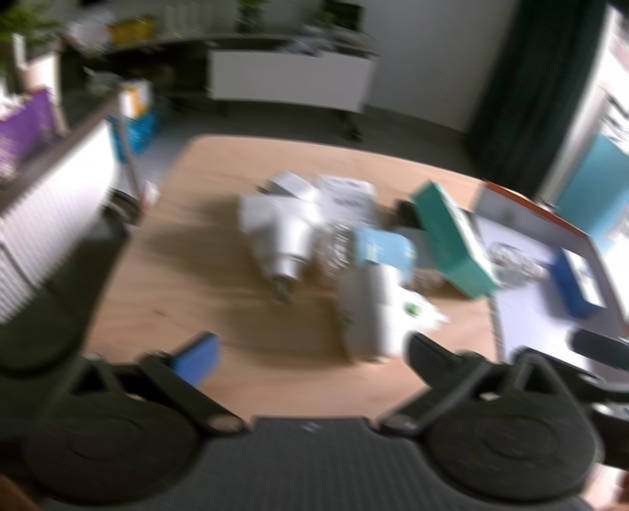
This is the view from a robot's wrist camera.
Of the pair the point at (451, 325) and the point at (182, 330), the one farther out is the point at (451, 325).
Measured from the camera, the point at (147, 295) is 7.8 inches away.
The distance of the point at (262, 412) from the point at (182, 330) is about 3.1 inches.
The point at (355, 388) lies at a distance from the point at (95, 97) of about 22.1 inches.
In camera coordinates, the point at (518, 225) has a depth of 12.9 inches.
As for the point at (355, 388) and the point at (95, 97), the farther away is the point at (95, 97).
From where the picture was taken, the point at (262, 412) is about 6.3 inches away.
